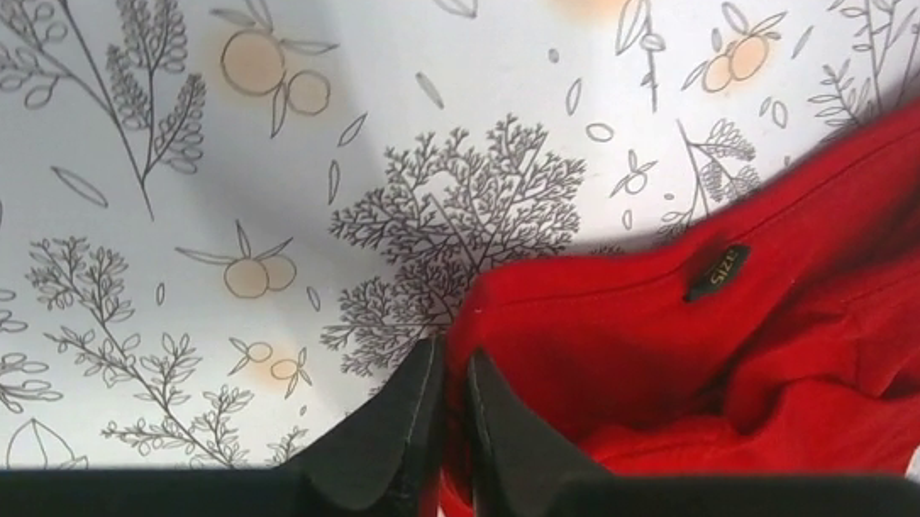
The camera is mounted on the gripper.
The fingertips would come level with the red cloth at (817, 361) after a forward move of 4 cm.
The sideways correction needed to align the end effector with the red cloth at (817, 361) is 12 cm right.
